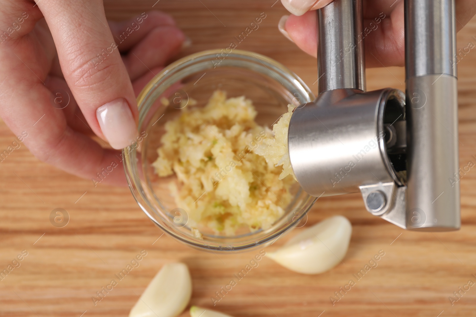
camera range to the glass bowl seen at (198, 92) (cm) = 21.1
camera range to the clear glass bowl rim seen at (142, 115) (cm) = 19.7
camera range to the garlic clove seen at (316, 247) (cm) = 20.1
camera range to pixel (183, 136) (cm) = 19.5
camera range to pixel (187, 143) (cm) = 19.4
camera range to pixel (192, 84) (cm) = 21.0
